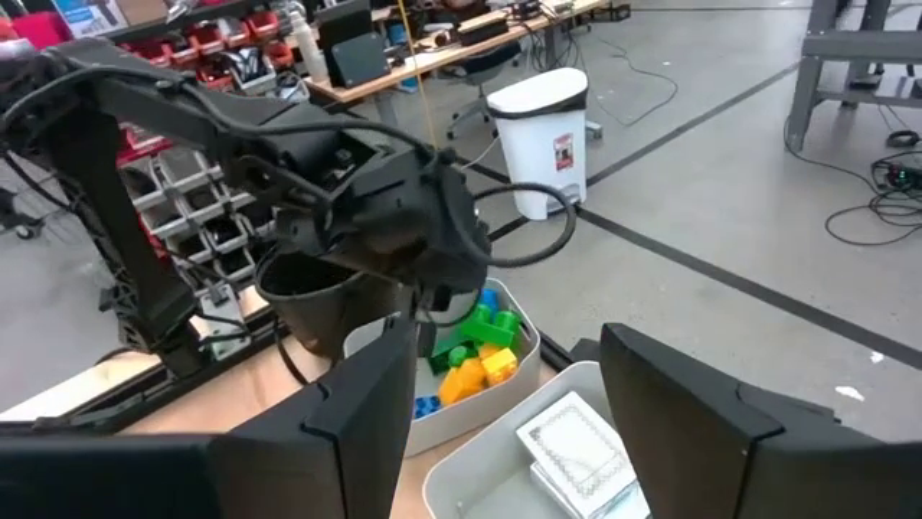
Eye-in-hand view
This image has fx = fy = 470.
The axial distance from the jaws to the blue block located at (427, 402) is 31.9 cm.
For alignment with the blue block located at (427, 402), the direction of travel is left.
Viewed through the wrist-mounted camera, the blue block located at (427, 402) is displaced vertically from the gripper's boresight by 26.1 cm down.
